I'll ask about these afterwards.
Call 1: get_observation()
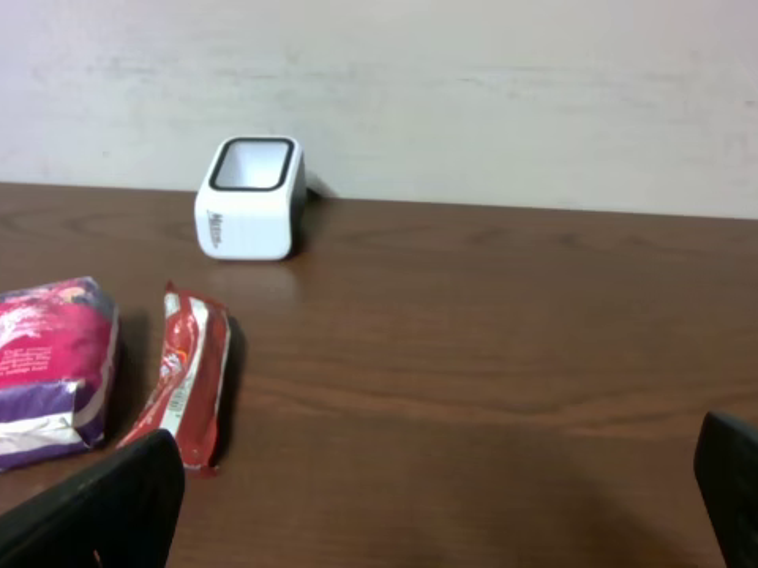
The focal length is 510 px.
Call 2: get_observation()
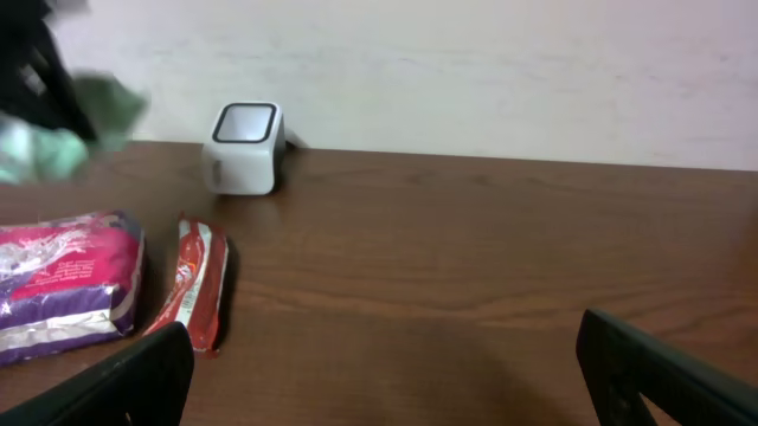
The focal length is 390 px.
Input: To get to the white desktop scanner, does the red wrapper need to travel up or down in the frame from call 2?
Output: Up.
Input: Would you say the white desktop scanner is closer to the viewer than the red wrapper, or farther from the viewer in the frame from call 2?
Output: Farther.
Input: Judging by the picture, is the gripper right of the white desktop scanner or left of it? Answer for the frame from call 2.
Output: Right.
